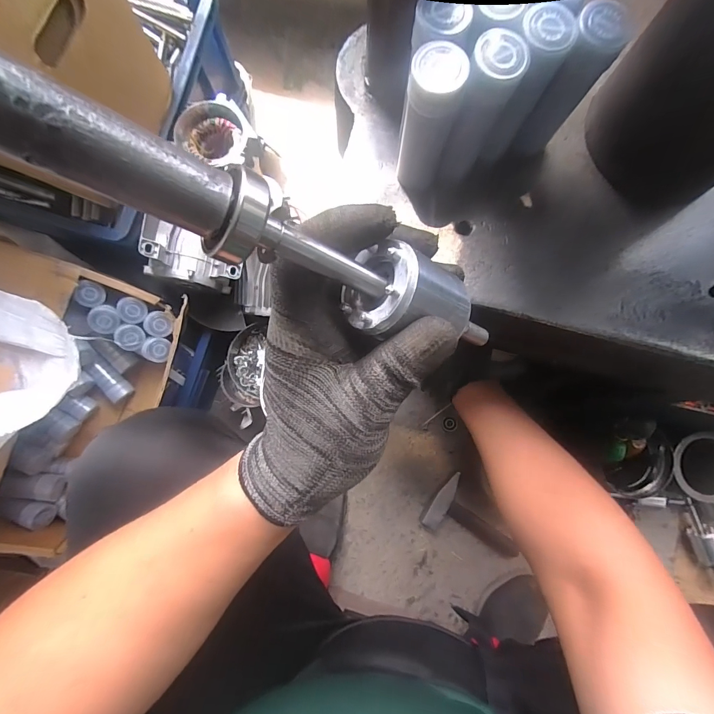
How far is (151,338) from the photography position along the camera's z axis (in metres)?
0.522

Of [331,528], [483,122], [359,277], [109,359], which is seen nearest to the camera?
[359,277]

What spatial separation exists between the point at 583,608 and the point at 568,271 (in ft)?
0.879

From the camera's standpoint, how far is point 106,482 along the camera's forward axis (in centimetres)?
27.3

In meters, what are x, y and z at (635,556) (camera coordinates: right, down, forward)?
(0.207, 0.149, 0.260)

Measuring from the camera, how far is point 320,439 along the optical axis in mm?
169

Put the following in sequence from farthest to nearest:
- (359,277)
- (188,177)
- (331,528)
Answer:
(331,528), (359,277), (188,177)

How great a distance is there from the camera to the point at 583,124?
332 mm

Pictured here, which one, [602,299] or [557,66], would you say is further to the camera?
[602,299]

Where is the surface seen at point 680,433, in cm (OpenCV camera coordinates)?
(51.4, 12.2, 56.2)

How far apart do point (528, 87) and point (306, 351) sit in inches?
9.51

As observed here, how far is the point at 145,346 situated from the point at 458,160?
45.8 centimetres

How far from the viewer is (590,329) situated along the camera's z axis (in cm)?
30.4

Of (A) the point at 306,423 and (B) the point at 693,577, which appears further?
(B) the point at 693,577

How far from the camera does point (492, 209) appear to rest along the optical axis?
0.323m

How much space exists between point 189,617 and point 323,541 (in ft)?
1.501

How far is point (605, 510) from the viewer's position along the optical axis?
0.289 m

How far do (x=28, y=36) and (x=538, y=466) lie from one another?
1.928 ft

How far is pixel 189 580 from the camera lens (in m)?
0.202

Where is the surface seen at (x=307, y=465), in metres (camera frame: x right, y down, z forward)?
(-0.024, 0.054, 0.178)

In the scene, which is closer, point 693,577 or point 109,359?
point 109,359

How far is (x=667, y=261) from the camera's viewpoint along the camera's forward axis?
1.025 feet

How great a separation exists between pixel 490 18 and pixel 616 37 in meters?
0.079
